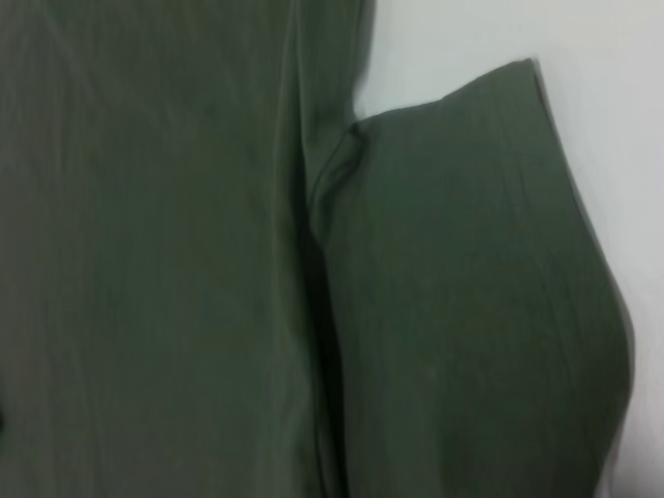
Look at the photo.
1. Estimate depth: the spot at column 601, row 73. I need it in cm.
20.5cm
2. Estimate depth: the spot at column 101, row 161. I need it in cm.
37.4cm
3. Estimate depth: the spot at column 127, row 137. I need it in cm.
35.9cm
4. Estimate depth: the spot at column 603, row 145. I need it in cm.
20.2cm
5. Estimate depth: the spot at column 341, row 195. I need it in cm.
25.9cm
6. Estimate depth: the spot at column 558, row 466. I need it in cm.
20.1cm
